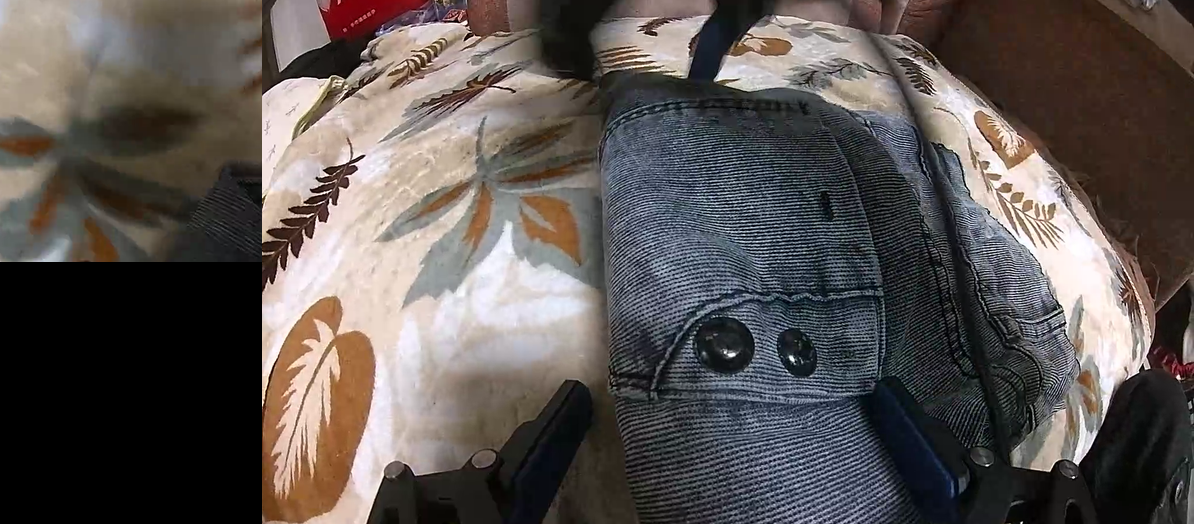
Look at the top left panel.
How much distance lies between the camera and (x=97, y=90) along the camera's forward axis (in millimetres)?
173

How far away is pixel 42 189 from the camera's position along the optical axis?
0.574 ft

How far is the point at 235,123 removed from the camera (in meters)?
0.152

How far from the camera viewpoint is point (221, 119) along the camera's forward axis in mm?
155

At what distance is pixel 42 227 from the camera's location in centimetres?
17.2

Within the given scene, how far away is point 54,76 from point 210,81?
94mm

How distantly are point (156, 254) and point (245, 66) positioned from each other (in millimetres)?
114

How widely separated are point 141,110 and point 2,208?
0.110 m

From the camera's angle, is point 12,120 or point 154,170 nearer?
point 154,170

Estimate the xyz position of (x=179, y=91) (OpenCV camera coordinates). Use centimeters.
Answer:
(2.6, -2.2, 16.2)

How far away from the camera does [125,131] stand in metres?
0.166

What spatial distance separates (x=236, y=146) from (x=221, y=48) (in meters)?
0.056

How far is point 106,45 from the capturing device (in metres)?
0.174

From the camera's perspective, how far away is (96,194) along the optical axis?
0.543ft

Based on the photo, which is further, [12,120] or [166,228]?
[12,120]

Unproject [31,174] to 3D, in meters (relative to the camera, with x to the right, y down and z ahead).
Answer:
(-0.062, 0.024, 0.178)

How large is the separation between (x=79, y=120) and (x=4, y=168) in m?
0.061

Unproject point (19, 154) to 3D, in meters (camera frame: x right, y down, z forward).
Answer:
(-0.072, 0.012, 0.182)

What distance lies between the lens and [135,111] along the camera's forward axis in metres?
0.166

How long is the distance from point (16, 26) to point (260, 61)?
0.164 meters
